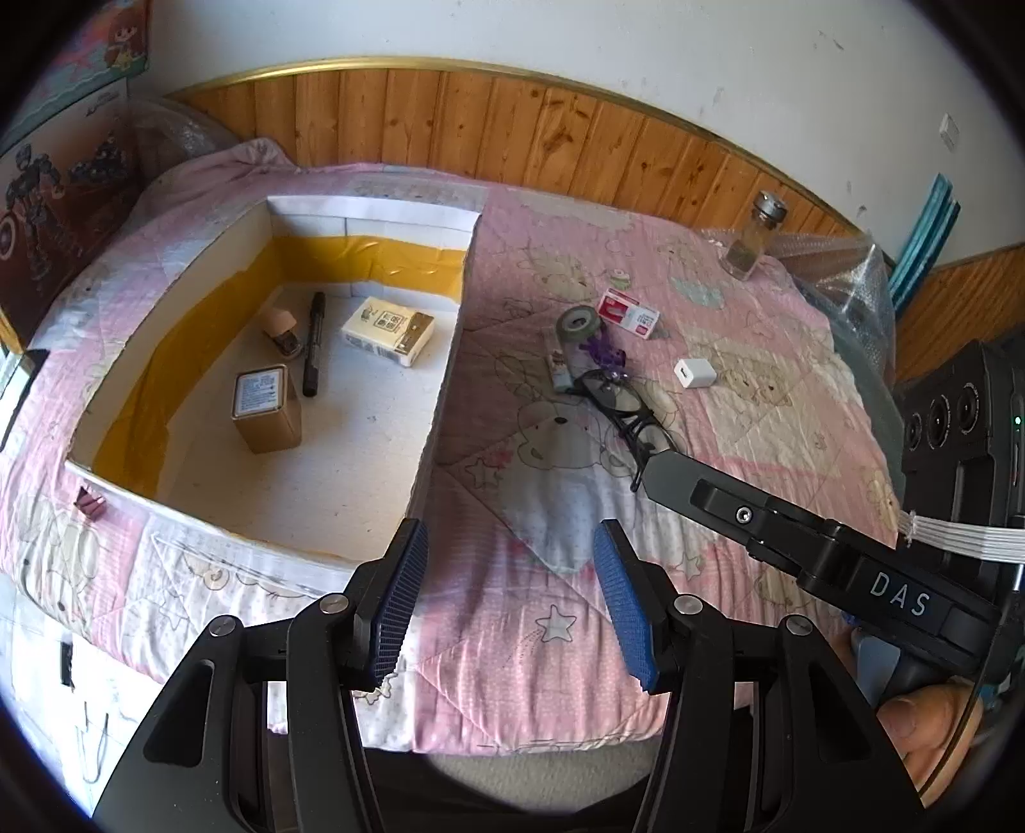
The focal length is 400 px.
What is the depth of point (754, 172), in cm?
56.4
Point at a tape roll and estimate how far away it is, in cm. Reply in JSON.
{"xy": [578, 322], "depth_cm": 42.4}
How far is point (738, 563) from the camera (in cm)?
30.1
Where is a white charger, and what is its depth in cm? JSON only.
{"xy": [692, 371], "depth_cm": 40.4}
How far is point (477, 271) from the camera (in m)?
0.458
